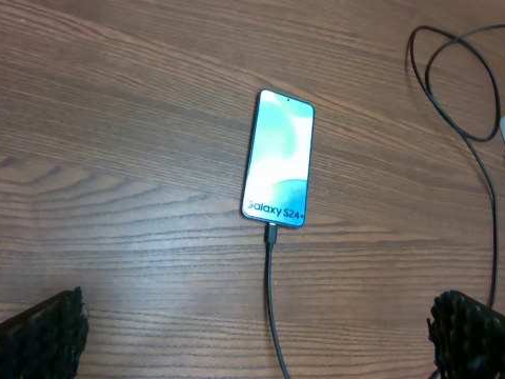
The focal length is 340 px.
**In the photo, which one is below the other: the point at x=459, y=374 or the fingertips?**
The point at x=459, y=374.

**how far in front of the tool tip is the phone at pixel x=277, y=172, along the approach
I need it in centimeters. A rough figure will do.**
29 cm.

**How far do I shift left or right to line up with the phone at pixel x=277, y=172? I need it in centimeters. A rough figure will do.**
Right 3 cm.

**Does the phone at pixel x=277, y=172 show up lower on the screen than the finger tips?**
No.

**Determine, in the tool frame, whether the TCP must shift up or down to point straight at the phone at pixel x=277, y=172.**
Down.

